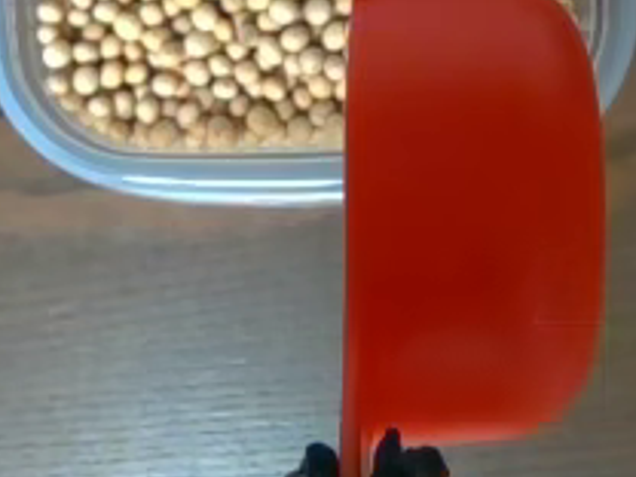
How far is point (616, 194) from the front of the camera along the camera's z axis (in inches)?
12.01

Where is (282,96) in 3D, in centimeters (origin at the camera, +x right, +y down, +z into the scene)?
(-0.9, -3.7, 25.3)

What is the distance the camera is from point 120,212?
1.046ft

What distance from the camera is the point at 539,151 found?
0.095m

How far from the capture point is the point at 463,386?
0.314 feet

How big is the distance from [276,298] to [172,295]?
34 mm

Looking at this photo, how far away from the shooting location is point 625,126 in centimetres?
30.3

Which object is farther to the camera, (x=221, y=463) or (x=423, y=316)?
(x=221, y=463)

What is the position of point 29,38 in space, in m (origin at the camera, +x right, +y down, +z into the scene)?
(-0.072, -0.050, 0.248)

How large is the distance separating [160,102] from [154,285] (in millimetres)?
84

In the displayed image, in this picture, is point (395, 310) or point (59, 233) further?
point (59, 233)

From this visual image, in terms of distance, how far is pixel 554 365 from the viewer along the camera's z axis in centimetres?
9.7

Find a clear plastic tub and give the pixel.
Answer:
(16, 7)

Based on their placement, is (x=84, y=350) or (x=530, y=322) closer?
(x=530, y=322)

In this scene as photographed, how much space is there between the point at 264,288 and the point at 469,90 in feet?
0.742

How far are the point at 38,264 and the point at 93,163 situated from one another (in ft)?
0.299

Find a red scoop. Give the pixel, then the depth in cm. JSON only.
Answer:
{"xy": [472, 206], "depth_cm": 9.4}

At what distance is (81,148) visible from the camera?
24.4 centimetres

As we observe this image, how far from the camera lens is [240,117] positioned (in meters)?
0.257
